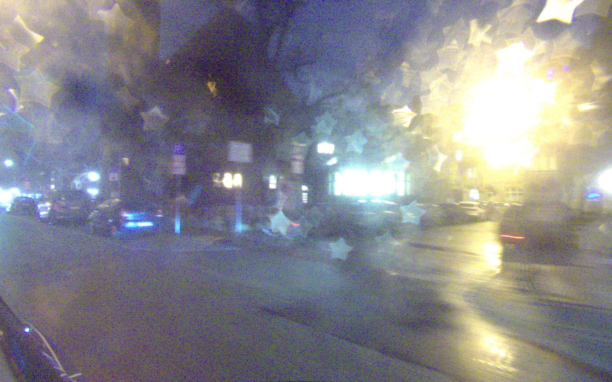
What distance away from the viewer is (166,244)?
10.0m

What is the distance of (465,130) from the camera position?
192 ft

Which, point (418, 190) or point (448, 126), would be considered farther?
point (448, 126)

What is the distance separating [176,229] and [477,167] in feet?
181

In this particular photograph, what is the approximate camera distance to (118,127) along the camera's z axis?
1290 inches

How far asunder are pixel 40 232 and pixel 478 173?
196 feet

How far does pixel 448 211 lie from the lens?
21.1 metres

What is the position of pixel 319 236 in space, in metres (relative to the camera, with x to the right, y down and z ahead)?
(0.75, 1.84, 12.95)

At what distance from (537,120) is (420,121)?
14.9m

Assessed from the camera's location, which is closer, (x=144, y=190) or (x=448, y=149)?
(x=144, y=190)

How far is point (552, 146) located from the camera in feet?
132

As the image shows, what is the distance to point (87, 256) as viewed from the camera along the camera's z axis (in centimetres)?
822

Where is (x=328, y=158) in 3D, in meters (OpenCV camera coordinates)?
(3.30, -3.71, 38.77)

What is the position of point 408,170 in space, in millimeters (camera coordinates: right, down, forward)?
(10986, -1905, 32636)

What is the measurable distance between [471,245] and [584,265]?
4094mm

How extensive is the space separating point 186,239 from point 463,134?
5971 cm

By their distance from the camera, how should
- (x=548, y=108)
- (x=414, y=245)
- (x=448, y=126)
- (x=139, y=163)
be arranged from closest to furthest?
1. (x=414, y=245)
2. (x=139, y=163)
3. (x=548, y=108)
4. (x=448, y=126)

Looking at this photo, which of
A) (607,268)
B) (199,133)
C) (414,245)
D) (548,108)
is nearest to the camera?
(607,268)

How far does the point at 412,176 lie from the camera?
111 ft

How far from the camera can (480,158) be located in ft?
178

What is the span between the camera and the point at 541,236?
926 cm

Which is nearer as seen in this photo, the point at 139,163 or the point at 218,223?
the point at 218,223

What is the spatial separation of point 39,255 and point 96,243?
7.02ft
